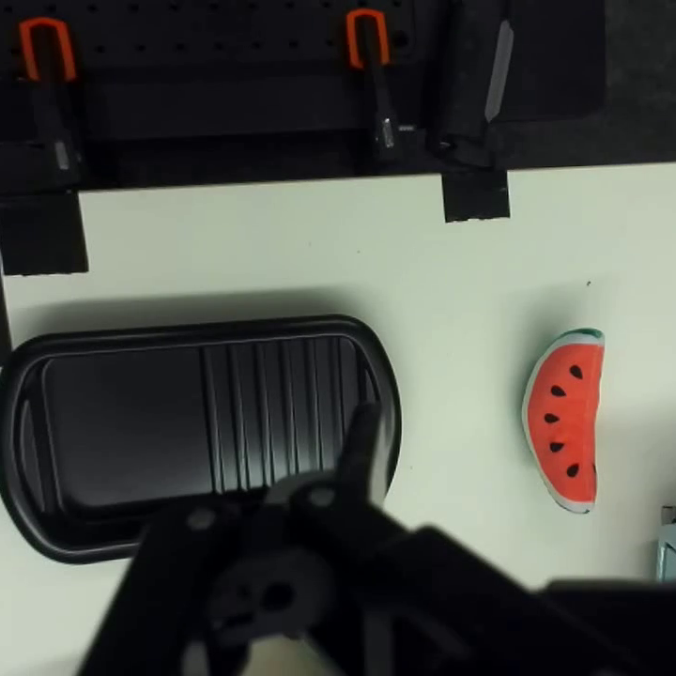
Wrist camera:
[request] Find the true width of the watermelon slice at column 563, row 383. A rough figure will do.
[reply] 5cm
